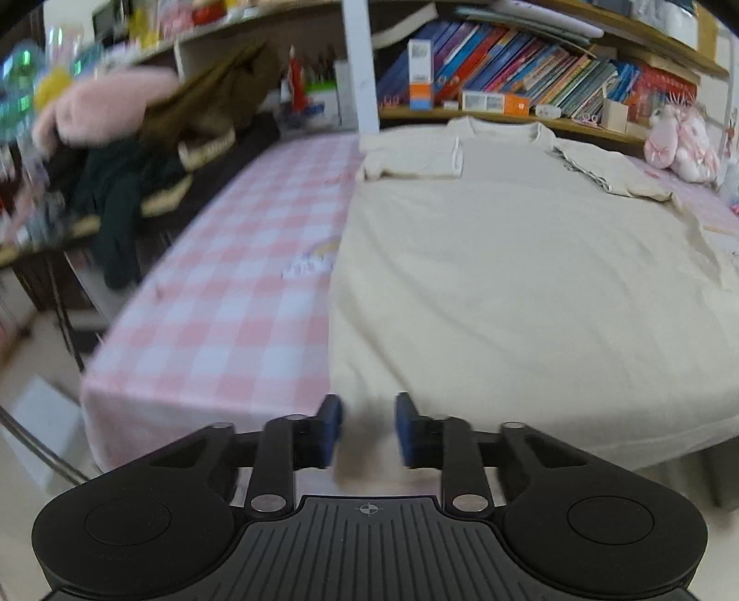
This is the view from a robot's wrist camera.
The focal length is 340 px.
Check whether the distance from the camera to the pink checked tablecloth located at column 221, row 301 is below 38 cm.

yes

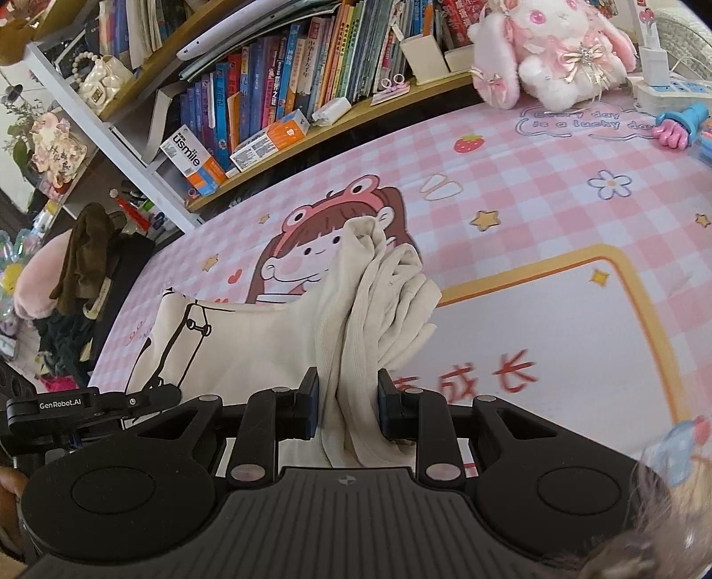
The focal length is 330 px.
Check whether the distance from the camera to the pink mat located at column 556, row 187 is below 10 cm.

no

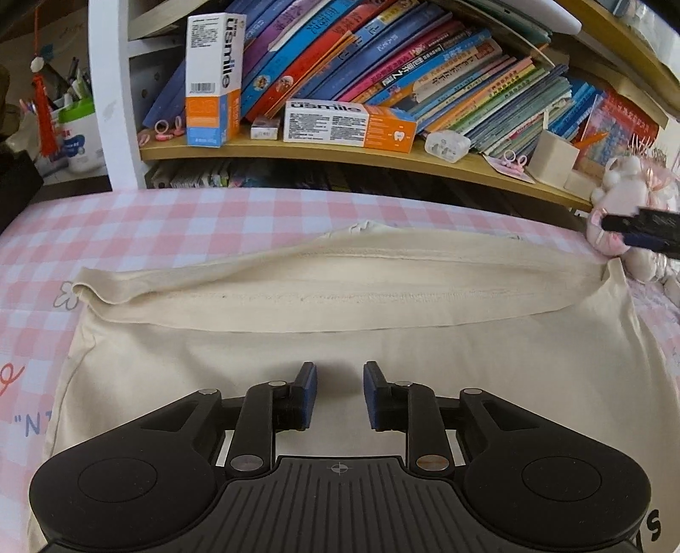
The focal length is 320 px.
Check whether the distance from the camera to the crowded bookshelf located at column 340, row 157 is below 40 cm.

yes

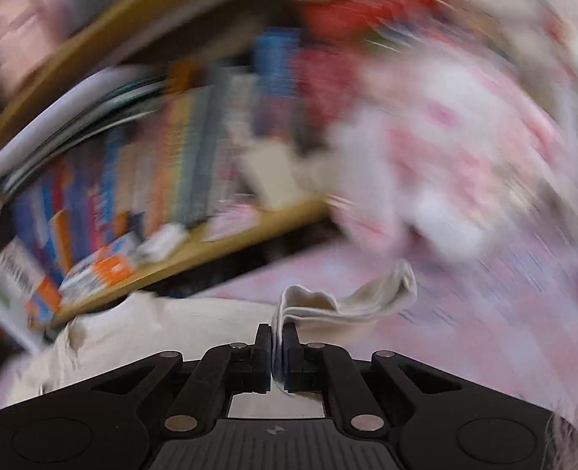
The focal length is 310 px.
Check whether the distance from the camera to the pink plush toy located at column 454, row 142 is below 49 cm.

yes

